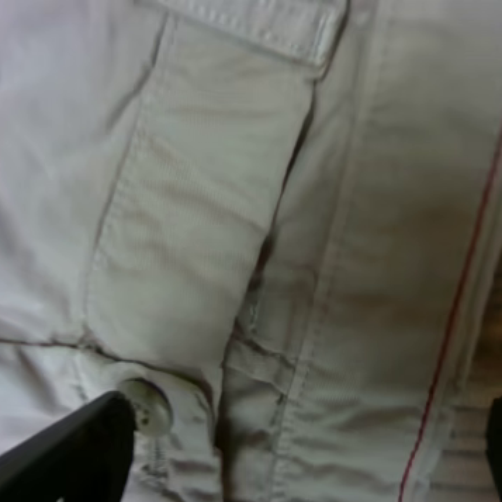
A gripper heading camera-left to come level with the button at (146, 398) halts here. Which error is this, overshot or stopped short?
stopped short
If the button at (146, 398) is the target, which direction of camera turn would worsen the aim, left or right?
right
